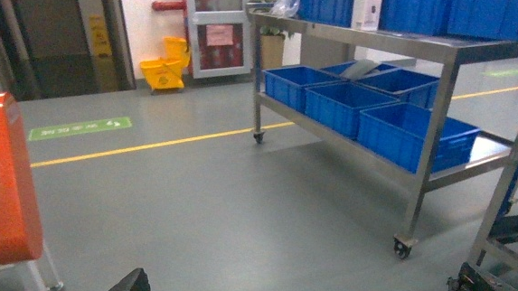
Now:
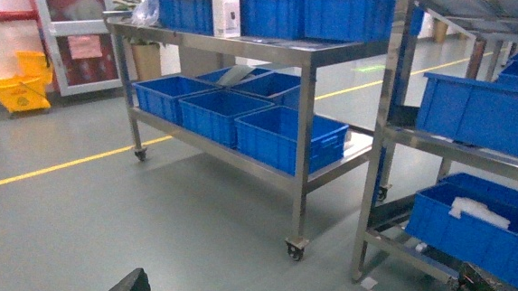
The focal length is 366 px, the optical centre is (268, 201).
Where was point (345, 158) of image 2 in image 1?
[471, 163]
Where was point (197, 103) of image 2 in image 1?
[323, 93]
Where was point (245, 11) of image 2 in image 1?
[386, 5]
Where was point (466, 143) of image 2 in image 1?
out of view
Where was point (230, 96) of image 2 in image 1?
[353, 89]
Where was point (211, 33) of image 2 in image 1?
[348, 26]
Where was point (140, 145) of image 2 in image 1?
[259, 128]
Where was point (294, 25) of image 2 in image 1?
[437, 21]
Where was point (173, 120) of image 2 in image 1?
[296, 107]
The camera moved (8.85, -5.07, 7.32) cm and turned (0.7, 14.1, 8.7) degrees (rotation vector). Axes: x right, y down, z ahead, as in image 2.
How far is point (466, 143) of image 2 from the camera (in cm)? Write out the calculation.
Same point in image 1: out of view, so can't triangulate
Depth: about 109.1 cm
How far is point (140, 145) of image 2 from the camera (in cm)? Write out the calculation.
Same point in image 1: (259, 128)
Lens distortion: small
With the camera's turn undone = (259, 128) rotated by (-0.7, -14.1, -8.7) degrees = (156, 139)
Parallax in x = 156 - 140 = 16 px
Pixels from centre = 156 - 268 = -112 px
Depth = (focal length * move right - pixels from centre * move ahead) / parallax = (366 * 8.85 - (-112) * 7.32) / 16 = (3239.1 - (-819.84)) / 16 = 4058.94 / 16 = 253.7 cm
